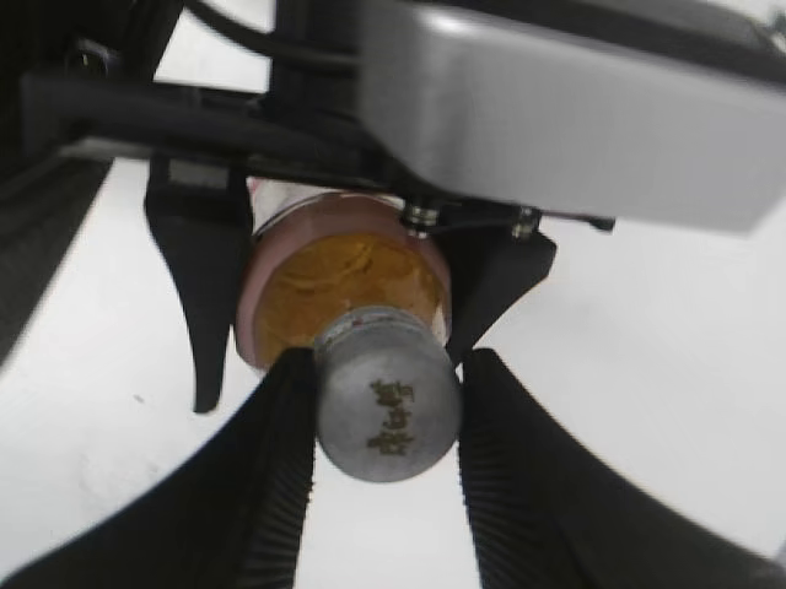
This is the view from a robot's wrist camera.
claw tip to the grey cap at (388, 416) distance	1.6 centimetres.
